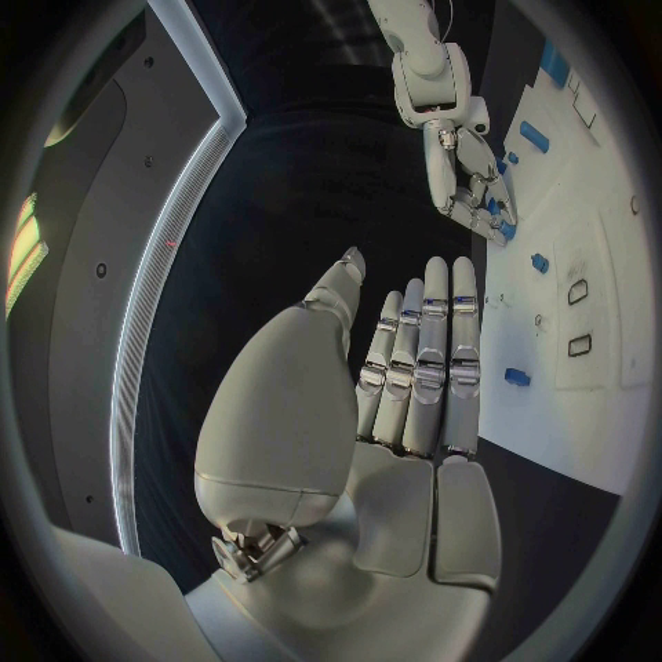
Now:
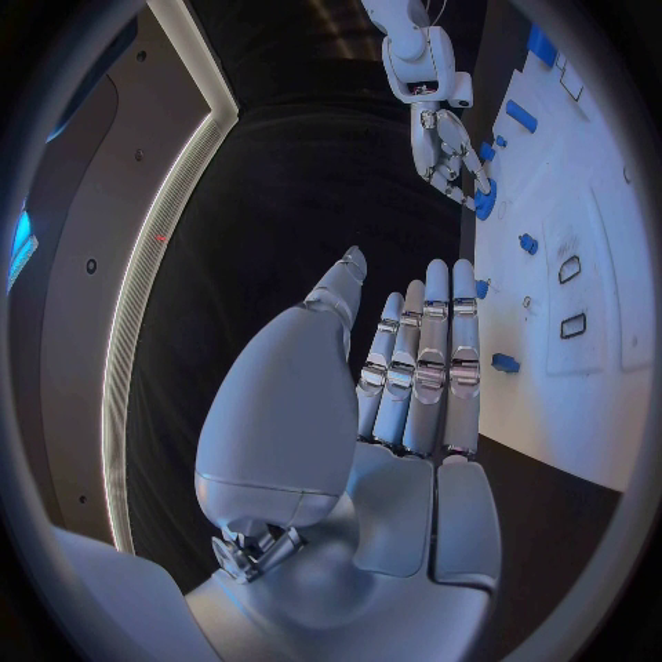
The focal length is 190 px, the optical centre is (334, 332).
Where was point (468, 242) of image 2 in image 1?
[479, 256]
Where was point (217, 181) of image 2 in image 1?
[225, 187]
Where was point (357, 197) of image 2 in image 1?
[367, 207]
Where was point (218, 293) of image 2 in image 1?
[228, 299]
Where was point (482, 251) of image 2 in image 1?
[494, 266]
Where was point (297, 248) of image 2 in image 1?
[307, 257]
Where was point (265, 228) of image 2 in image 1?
[275, 235]
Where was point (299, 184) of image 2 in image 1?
[309, 192]
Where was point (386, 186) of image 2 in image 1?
[396, 196]
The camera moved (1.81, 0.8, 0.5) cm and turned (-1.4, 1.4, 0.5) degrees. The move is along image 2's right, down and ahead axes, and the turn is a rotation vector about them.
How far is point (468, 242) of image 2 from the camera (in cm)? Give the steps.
Same point in image 1: (479, 256)
Lens distortion: too large to triangulate
Estimated depth: about 28.5 cm
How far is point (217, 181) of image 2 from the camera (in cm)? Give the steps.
Same point in image 1: (225, 187)
Lens distortion: too large to triangulate
Estimated depth: about 86.8 cm
